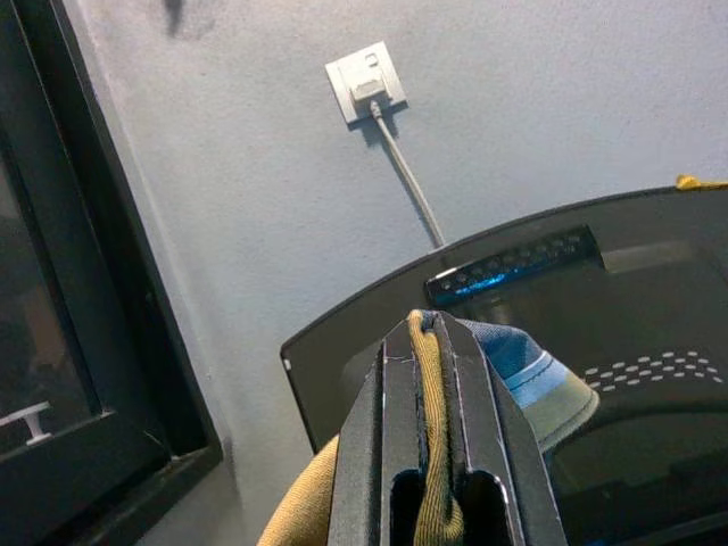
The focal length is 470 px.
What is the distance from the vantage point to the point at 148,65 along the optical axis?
0.64m

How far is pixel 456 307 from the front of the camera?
0.40m

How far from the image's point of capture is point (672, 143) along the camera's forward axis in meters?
0.57

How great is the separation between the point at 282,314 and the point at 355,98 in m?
0.30

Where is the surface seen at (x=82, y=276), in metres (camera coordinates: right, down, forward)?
(-0.315, 0.008, 0.506)

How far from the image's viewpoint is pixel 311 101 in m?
0.61

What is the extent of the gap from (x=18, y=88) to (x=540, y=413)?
657 mm

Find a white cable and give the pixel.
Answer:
(410,183)

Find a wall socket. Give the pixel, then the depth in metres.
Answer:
(367,82), 0.608 metres

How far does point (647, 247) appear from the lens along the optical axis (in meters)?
0.39

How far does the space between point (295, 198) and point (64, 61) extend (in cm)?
32.8

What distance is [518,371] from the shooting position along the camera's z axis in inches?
4.59

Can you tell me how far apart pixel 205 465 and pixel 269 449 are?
0.09 metres

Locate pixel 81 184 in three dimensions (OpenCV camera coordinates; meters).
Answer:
(-0.346, -0.103, 0.553)

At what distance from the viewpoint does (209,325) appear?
0.60 meters

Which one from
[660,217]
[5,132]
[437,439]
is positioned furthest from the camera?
[5,132]

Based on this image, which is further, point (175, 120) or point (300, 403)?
point (175, 120)

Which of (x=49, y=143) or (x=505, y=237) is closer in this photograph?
(x=505, y=237)

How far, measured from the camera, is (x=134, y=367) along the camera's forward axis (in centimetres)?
52.0
